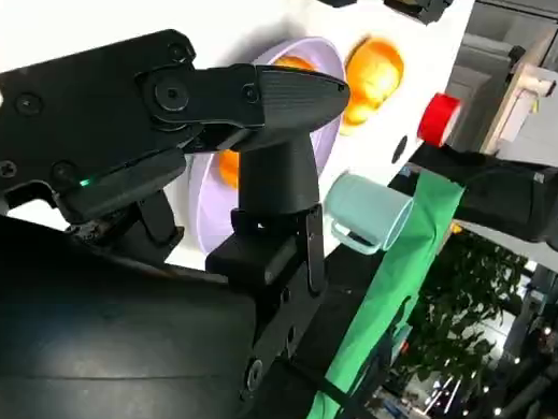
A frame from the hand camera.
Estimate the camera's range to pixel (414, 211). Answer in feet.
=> About 3.8 feet from the camera.
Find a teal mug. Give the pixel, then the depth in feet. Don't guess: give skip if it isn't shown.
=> (359, 213), 1.8 feet
